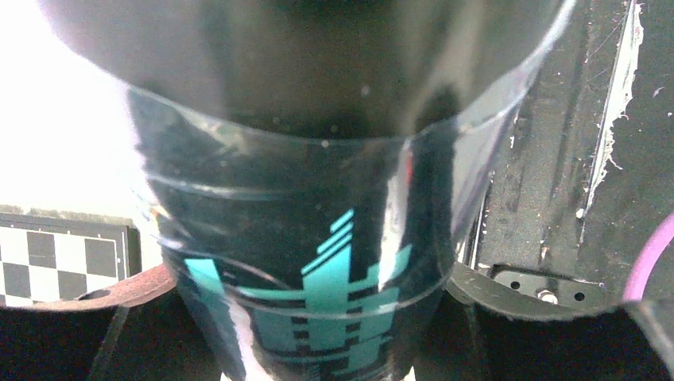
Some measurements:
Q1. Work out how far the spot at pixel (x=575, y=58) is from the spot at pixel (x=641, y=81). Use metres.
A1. Roughly 0.040m.

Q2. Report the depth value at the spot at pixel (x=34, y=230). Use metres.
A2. Roughly 0.329m.

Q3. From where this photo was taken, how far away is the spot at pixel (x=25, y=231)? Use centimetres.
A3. Roughly 33.2cm.

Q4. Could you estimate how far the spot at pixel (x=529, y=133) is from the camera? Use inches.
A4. Roughly 9.1in.

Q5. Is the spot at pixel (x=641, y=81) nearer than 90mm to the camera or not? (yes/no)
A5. No.

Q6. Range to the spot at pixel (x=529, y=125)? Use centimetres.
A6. Roughly 23.1cm.

